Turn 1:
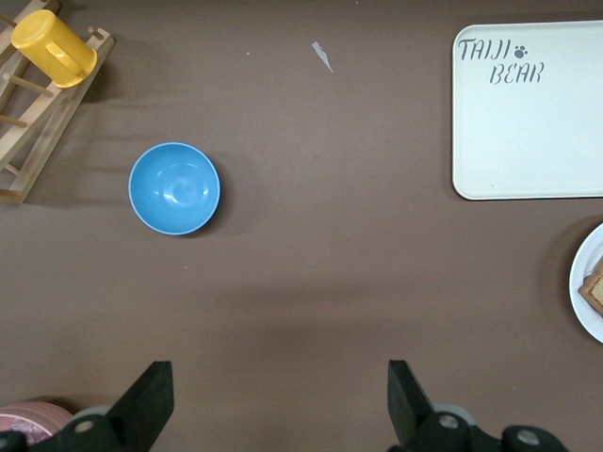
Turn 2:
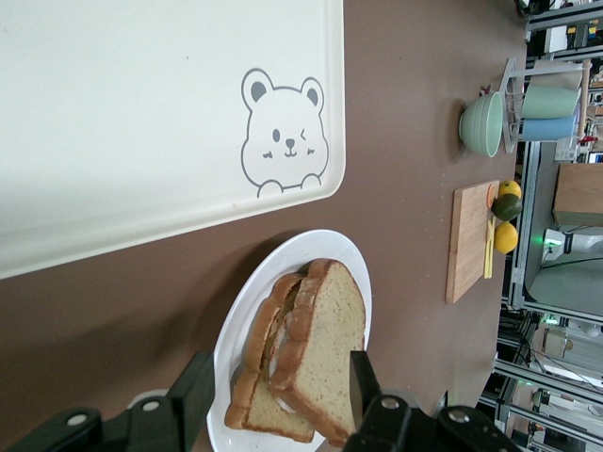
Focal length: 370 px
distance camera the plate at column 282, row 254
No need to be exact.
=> 29 cm
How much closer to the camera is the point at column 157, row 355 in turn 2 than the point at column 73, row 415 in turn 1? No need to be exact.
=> 35 cm
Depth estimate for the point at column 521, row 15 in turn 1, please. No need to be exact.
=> 55 cm
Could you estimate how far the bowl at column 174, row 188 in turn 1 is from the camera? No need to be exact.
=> 57 cm
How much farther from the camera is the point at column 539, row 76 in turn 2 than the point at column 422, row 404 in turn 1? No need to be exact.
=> 77 cm
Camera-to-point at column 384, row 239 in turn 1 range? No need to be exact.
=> 58 cm
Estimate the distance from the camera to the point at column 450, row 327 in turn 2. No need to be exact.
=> 82 cm
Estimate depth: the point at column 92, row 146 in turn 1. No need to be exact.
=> 58 cm
